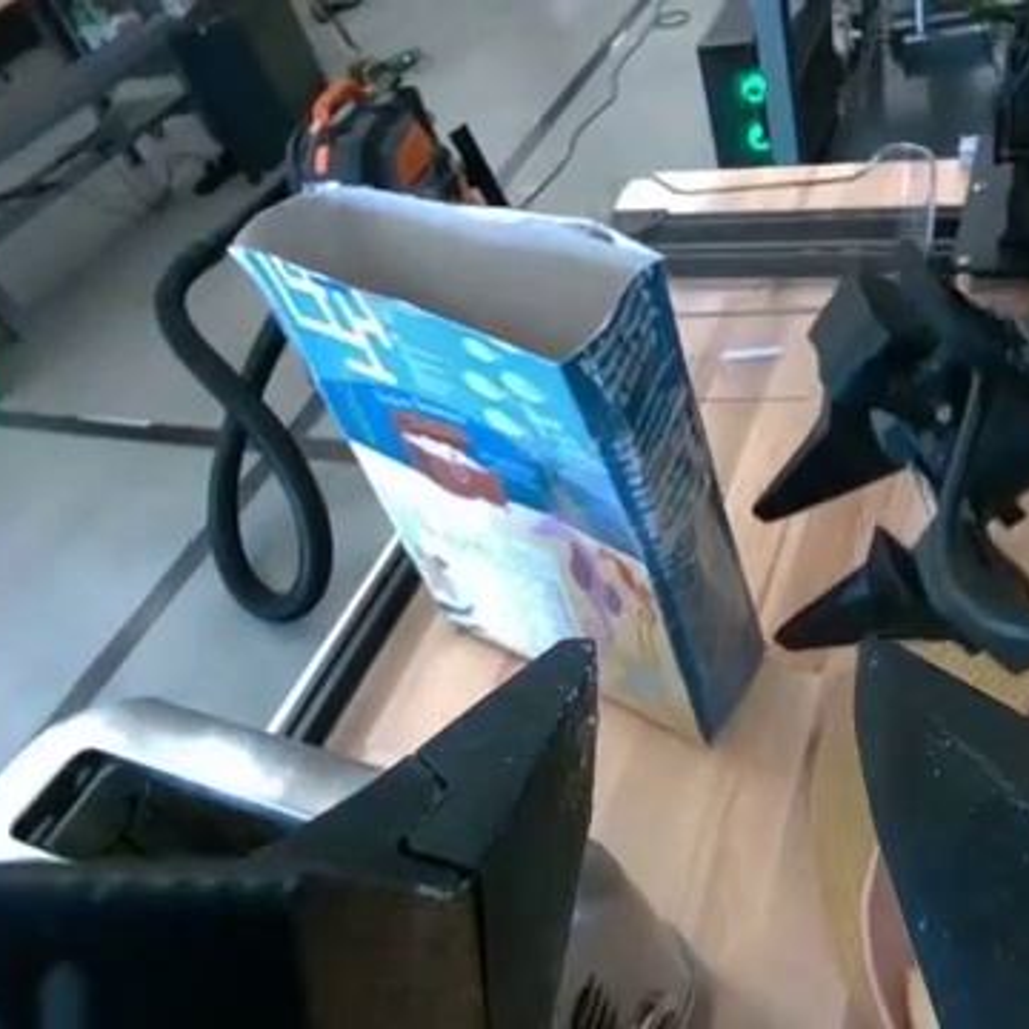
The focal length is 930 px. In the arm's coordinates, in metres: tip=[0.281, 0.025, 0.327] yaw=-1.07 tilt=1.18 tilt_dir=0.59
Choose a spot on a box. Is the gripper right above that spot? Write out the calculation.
Box: pixel (521, 455)
Going straight down, the gripper lands: below the image
Gap right in the image ≈ -0.097 m
Gap up in the image ≈ 0.231 m
Image right, in the arm's axes = (cos(yaw), sin(yaw)) = (cos(-1.07), sin(-1.07)) = (0.480, -0.877)
Image up, in the arm's axes = (-sin(yaw), cos(yaw)) = (0.877, 0.480)
Move = gap right × image right + gap up × image up = -0.097 × (0.480, -0.877) + 0.231 × (0.877, 0.480) = (0.156, 0.196) m
Goal = tip + move = (0.281, 0.025) + (0.156, 0.196) = (0.437, 0.221) m
Distance to move = √(0.156² + 0.196²) = 0.251 m
Lined up (within 0.02 m)? 0.251 ≥ 0.02, so no
